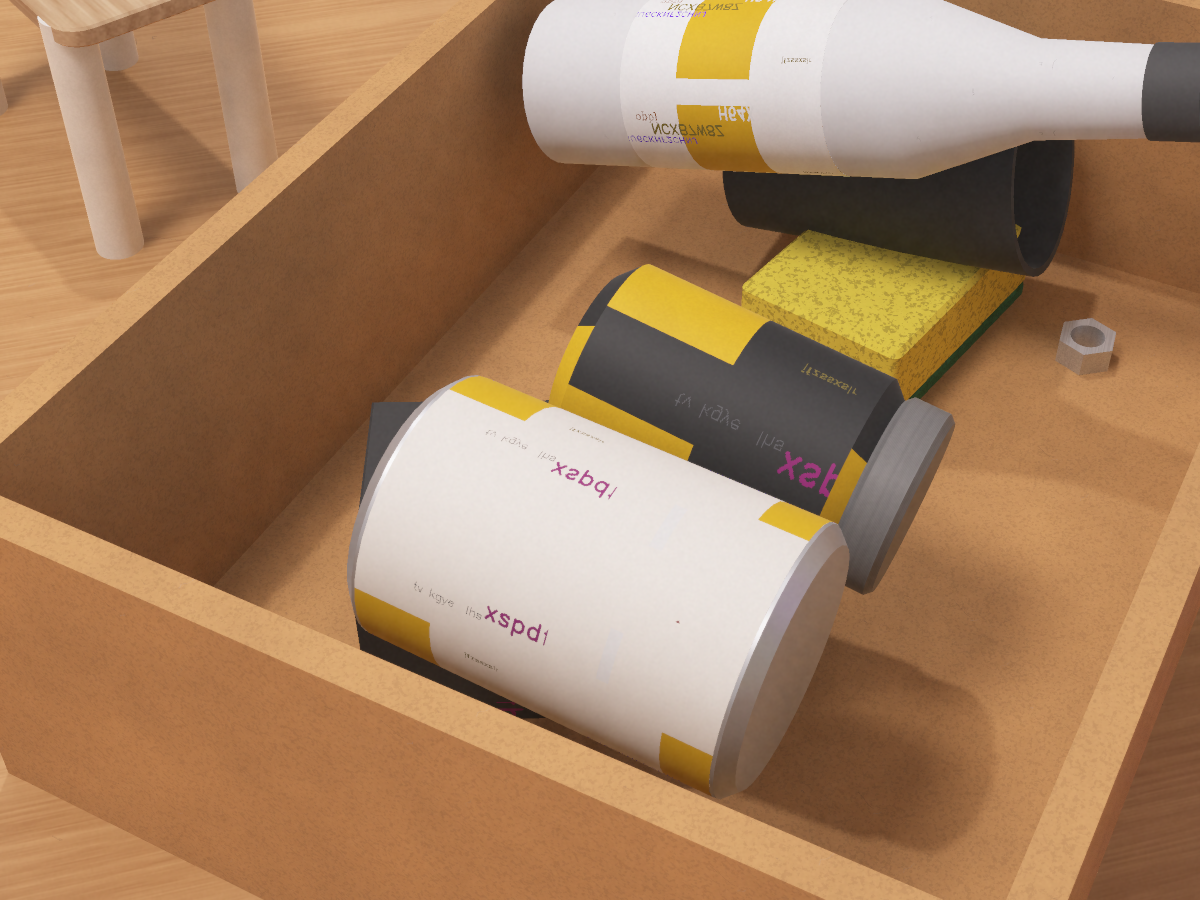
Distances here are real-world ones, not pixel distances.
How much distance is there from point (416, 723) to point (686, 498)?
0.276 ft

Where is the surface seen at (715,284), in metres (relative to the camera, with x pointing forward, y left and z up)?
(0.702, -0.045, 0.065)

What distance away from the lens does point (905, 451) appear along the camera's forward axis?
18.91 inches

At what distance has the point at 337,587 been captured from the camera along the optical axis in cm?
58.9

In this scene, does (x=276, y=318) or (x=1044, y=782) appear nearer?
(x=1044, y=782)

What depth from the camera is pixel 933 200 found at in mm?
623

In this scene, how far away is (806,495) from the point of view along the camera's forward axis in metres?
0.481

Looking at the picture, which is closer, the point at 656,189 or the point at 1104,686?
the point at 1104,686

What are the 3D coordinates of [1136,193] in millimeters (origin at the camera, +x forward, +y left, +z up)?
(681, -204, 97)

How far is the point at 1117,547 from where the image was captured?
599 millimetres

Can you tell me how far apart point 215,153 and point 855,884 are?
1.670ft

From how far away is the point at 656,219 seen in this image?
0.733 metres

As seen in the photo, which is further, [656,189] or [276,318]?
[656,189]

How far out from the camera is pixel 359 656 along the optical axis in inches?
16.41

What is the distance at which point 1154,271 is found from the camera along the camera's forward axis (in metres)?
0.699

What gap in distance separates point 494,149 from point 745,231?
11.7cm

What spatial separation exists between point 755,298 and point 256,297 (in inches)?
7.25

